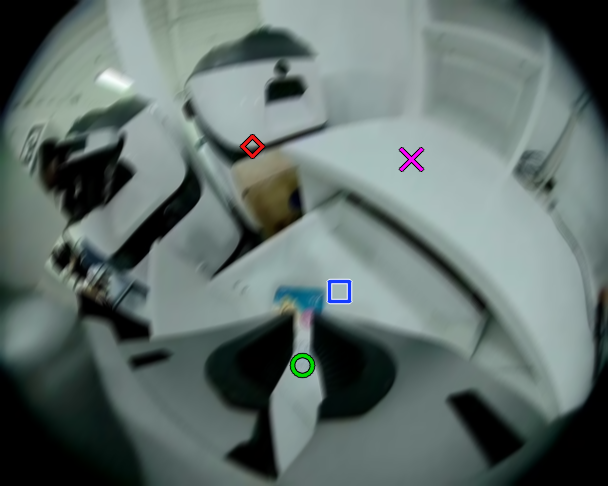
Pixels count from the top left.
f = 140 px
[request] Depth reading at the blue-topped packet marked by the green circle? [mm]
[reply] 185
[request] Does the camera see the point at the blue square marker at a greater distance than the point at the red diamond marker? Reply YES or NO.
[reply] NO
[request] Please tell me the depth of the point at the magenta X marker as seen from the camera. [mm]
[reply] 118
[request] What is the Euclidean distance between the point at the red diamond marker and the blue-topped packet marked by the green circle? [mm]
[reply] 614
